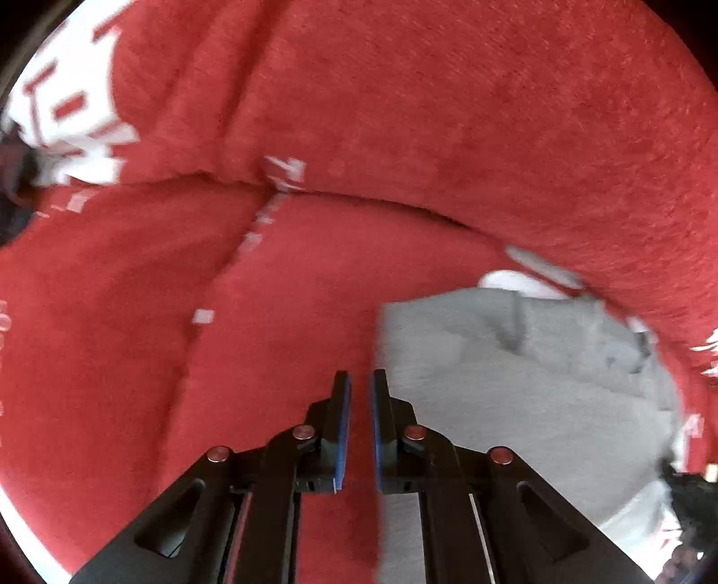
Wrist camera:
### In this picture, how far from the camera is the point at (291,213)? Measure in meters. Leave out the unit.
0.213

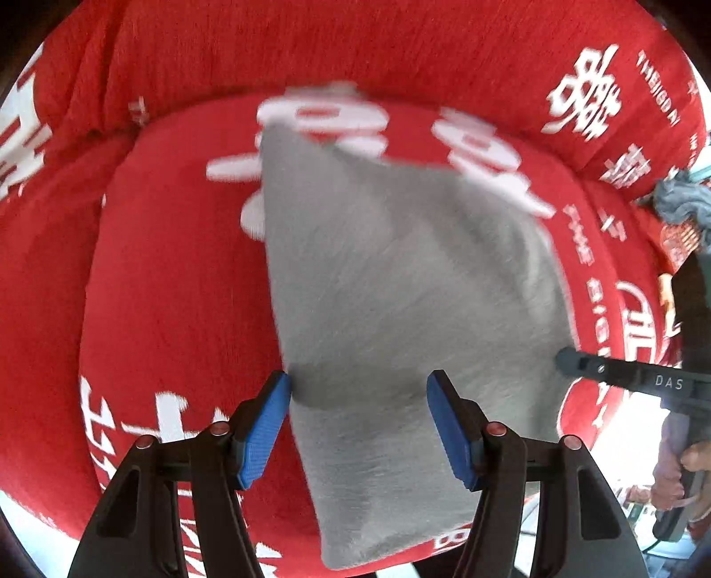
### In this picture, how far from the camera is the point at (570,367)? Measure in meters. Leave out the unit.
0.154

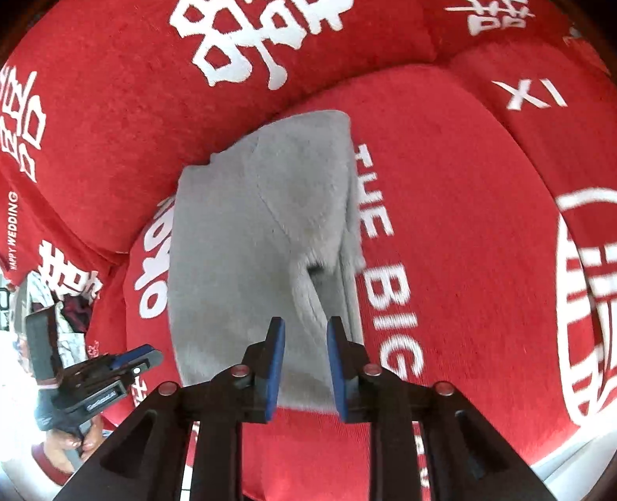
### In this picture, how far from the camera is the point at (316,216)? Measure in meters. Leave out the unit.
0.172

